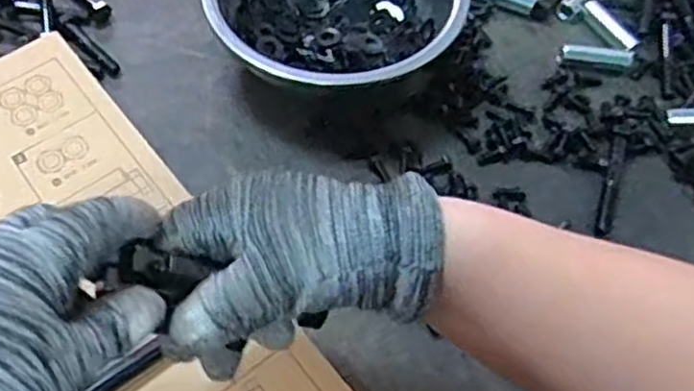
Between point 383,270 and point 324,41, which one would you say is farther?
point 324,41

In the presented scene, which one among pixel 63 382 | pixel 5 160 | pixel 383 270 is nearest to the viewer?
pixel 63 382

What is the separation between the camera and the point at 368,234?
290 mm

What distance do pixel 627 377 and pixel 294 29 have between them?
34.3cm

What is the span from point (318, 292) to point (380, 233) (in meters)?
0.033

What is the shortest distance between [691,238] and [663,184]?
38 mm

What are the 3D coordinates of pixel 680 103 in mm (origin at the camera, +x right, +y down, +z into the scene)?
(235, -67, 565)

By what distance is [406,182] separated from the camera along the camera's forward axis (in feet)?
0.996

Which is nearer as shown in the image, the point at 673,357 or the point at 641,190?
the point at 673,357

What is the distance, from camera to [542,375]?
307 millimetres

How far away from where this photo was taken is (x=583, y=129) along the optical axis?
530 mm

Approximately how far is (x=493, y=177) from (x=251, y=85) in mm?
175

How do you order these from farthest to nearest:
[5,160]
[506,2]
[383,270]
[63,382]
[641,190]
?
[506,2], [641,190], [5,160], [383,270], [63,382]

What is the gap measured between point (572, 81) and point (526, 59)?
0.036 meters

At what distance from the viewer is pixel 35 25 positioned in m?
0.520

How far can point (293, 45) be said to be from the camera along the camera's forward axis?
20.78 inches

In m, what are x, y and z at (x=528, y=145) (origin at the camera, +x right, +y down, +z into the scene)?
(0.120, -0.035, 0.521)

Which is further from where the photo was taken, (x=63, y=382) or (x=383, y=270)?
(x=383, y=270)

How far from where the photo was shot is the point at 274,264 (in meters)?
0.283

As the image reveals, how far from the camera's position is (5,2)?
1.672 ft

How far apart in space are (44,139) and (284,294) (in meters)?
0.240

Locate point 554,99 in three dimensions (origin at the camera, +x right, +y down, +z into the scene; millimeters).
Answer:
(146, -70, 553)

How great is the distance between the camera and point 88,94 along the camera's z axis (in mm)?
464
